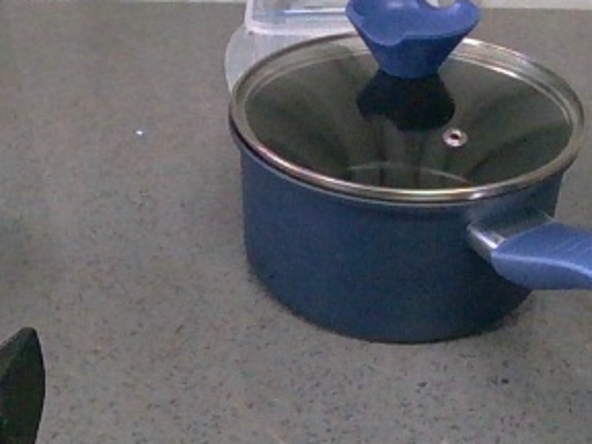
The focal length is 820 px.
> Estimate the camera's range to the surface at <77, 385>.
(A) 53 centimeters
(B) 24 centimeters
(C) 36 centimeters
(D) 79 centimeters
(C)
> What's the camera depth reading for the surface at <391, 50>?
(A) 74 centimeters
(B) 157 centimeters
(C) 35 centimeters
(D) 335 centimeters
(C)
> Need depth of the surface at <130, 62> from the camera.
(A) 65 centimeters
(B) 108 centimeters
(A)
